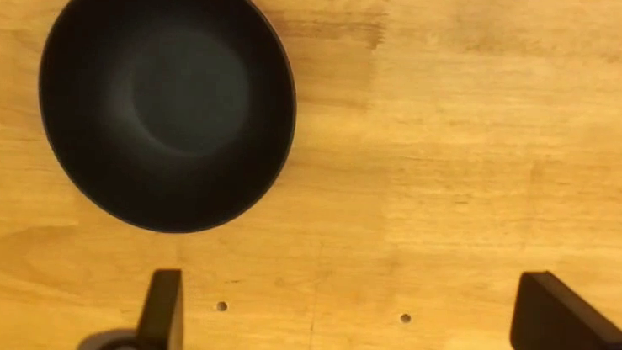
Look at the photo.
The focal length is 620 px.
checking depth order, the spot at pixel (569, 291) or the spot at pixel (393, 145) nearer the camera?
=> Pretty sure it's the spot at pixel (569, 291).
How far is the spot at pixel (319, 151) from where the picture was taken (centimetres)?
=> 49.4 cm or so.
What depth does the camera see the spot at pixel (13, 88) at (centimetres)?
=> About 45.9 cm.
Can you tell if the spot at pixel (466, 92) is more than 25 cm away from the camera? Return a boolean.
=> true
Estimate the camera's range to the spot at pixel (30, 160). Give it in centimetres.
=> Roughly 47.6 cm from the viewpoint.
What distance separates the spot at pixel (449, 214) from the camera (centimetres)?
=> 52.0 cm, roughly.
